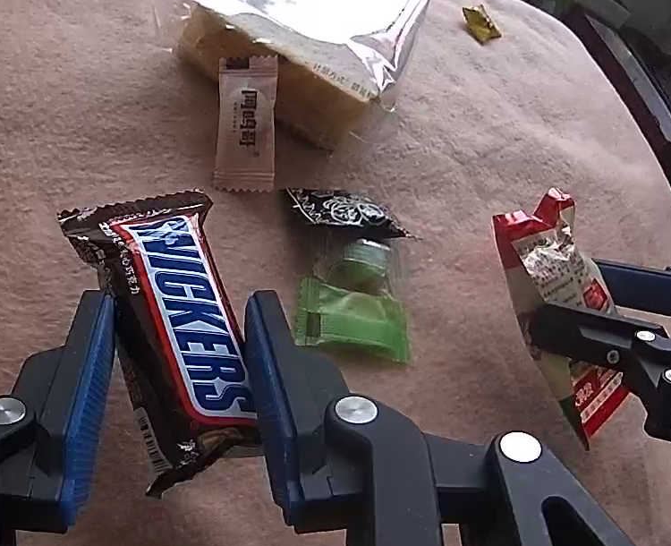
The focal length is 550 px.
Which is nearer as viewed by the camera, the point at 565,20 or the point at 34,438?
the point at 34,438

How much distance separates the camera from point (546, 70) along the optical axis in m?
0.40

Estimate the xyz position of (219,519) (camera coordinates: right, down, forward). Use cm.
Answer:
(-2.7, 6.9, 14.0)

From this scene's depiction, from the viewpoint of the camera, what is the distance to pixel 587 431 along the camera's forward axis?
18.0 centimetres

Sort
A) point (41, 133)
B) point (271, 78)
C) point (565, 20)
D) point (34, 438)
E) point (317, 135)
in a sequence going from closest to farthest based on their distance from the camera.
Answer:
point (34, 438)
point (41, 133)
point (271, 78)
point (317, 135)
point (565, 20)

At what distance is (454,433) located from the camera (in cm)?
19.5

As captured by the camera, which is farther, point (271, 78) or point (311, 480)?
point (271, 78)

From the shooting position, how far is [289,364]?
95 millimetres

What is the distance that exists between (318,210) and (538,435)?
0.439 feet

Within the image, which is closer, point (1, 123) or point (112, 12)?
point (1, 123)

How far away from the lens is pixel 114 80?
7.11 inches

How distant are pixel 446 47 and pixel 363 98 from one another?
157 millimetres

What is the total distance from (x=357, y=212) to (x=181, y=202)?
0.277ft

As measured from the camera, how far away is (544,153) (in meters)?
0.32

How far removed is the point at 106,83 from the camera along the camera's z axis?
0.18 m

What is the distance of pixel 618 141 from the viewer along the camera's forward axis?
16.24 inches

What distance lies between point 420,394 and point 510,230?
0.07 m

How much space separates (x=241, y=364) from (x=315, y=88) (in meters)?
0.12

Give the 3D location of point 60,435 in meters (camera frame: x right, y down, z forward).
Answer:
(-0.038, 0.025, 0.071)

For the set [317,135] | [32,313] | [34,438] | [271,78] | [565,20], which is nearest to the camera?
[34,438]

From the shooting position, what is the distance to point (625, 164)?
1.288 feet

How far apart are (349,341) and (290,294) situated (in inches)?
1.00

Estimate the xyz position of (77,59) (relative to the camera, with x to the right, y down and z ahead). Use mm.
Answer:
(-94, -78, 177)
